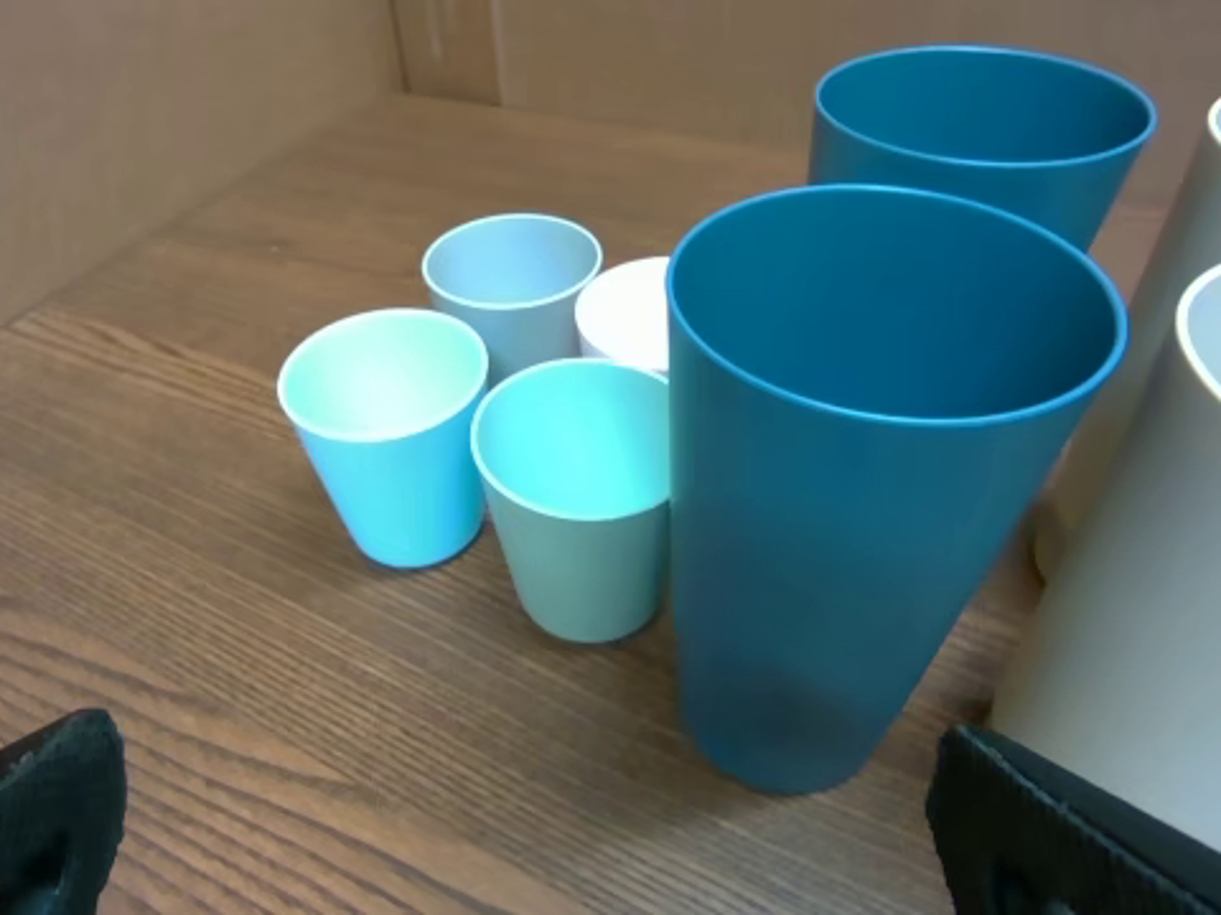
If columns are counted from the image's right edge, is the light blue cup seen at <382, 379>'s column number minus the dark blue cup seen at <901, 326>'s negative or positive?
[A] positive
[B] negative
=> [A]
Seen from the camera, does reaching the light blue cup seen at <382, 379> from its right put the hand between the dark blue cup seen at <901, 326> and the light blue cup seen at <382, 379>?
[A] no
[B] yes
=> [B]
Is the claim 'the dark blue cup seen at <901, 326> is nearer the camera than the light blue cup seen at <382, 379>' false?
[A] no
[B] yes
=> [A]
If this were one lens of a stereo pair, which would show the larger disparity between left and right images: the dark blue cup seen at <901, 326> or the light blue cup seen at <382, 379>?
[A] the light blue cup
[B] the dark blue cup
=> [B]
